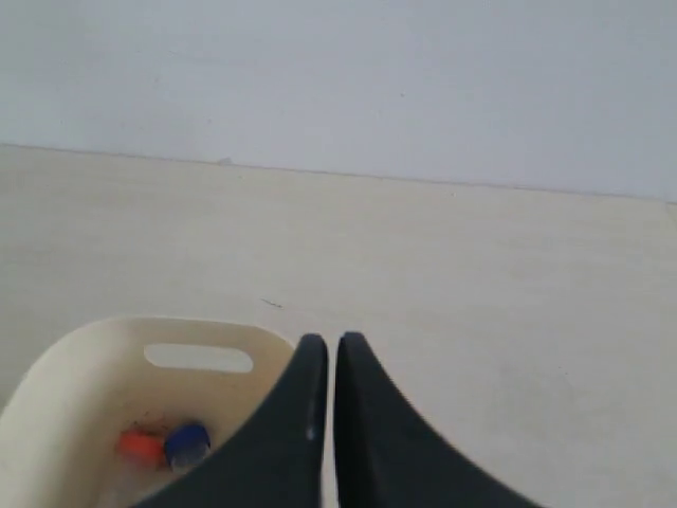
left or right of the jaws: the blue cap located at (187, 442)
left
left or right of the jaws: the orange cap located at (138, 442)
left
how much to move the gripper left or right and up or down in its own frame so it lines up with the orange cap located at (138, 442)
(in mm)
left 150 mm, down 221 mm
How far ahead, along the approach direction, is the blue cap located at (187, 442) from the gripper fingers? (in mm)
226 mm
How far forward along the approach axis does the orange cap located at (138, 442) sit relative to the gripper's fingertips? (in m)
0.224 m
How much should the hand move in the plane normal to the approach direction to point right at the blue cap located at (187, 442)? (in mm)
left 113 mm, down 223 mm
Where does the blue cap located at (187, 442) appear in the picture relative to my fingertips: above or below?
below
